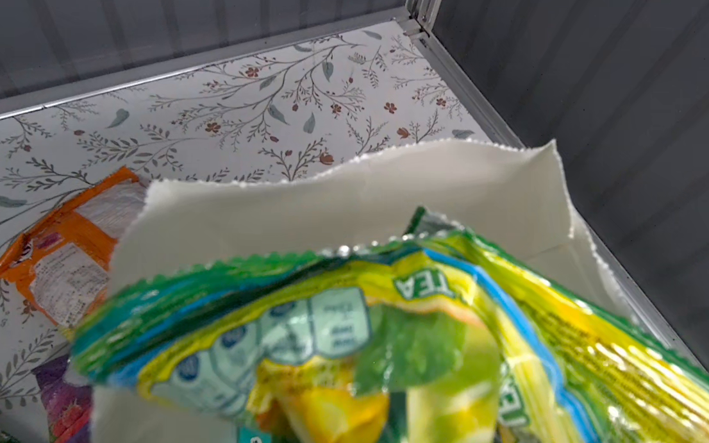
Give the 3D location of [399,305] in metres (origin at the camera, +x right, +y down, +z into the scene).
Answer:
(0.008, 0.013, 0.069)

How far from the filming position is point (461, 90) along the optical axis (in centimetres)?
61.4

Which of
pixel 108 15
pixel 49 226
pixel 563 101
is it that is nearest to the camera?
pixel 49 226

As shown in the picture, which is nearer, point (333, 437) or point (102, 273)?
point (333, 437)

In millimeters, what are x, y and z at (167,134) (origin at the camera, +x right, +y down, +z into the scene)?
(-195, -88, 486)

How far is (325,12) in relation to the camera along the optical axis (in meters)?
0.62

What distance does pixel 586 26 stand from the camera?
18.36 inches

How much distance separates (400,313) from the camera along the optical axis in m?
0.07

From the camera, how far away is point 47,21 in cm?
46.3

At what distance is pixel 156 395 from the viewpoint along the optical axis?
2.92 inches

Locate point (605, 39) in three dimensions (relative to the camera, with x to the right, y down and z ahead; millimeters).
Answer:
(286, -193, 453)

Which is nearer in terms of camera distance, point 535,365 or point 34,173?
point 535,365

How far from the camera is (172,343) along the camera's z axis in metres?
0.07

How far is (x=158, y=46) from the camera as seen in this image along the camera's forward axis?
21.25 inches

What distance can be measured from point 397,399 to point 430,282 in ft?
0.06

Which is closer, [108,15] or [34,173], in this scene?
[34,173]

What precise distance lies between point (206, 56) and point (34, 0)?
16.0cm

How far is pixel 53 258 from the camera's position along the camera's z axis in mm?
371

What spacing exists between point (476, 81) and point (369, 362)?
66.5cm

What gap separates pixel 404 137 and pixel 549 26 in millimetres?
225

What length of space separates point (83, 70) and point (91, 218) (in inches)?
8.55

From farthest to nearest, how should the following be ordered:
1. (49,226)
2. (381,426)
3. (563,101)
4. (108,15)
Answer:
(563,101) → (108,15) → (49,226) → (381,426)

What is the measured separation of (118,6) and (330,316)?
0.53 metres
